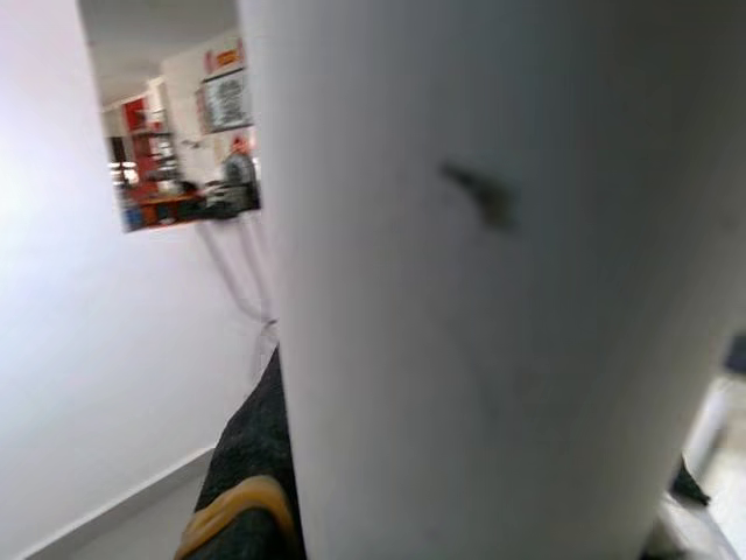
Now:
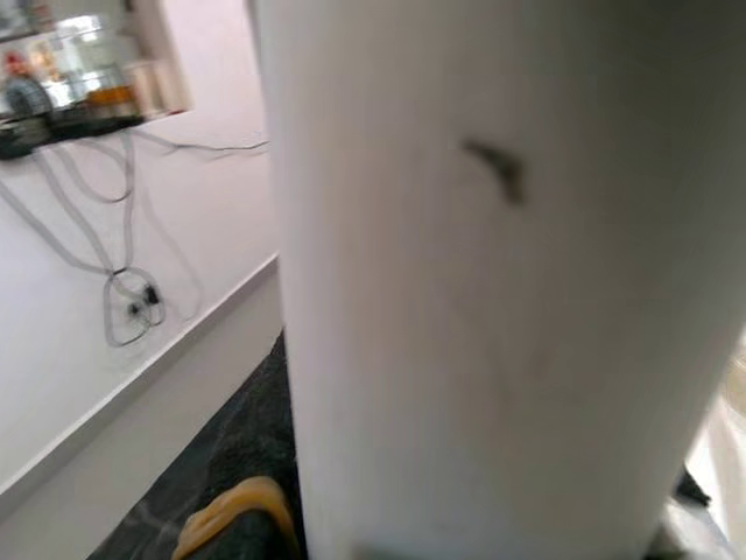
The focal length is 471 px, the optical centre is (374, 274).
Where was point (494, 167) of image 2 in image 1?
moved
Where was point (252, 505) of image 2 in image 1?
on the gripper
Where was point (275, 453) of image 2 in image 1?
on the gripper
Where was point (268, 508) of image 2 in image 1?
on the gripper
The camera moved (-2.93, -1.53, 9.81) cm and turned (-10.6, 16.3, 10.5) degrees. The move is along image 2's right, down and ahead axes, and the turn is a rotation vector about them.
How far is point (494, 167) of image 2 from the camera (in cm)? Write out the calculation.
Same point in image 1: it moved, so can't triangulate
Depth by eye ≈ 4.3 cm
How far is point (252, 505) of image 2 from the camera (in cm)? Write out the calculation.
Same point in image 1: it moves with the camera, so can't triangulate
Depth by eye ≈ 6.5 cm
